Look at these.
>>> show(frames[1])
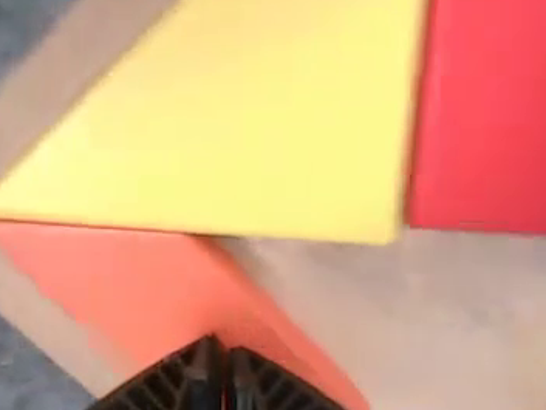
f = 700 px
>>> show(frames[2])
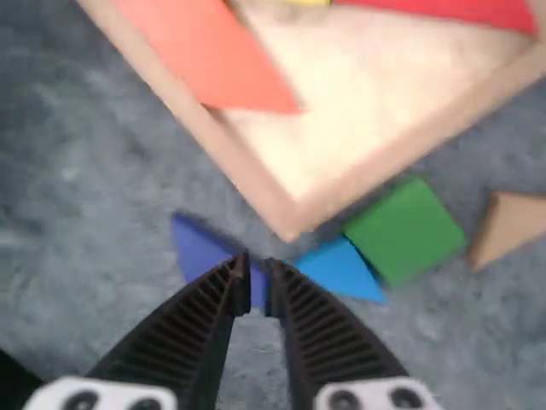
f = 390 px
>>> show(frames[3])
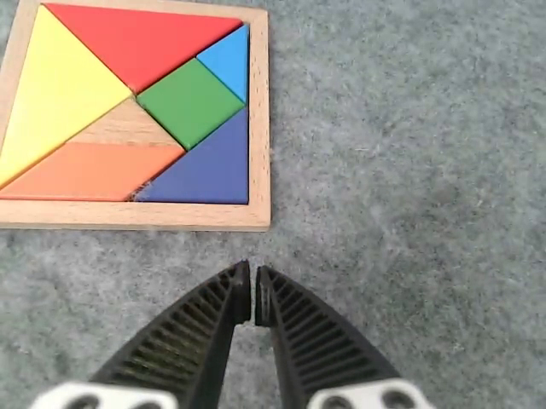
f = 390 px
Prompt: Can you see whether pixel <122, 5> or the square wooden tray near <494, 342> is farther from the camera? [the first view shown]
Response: the square wooden tray near <494, 342>

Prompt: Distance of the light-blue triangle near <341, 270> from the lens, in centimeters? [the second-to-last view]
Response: 16.1 centimetres

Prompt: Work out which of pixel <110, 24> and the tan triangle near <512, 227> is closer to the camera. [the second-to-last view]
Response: pixel <110, 24>

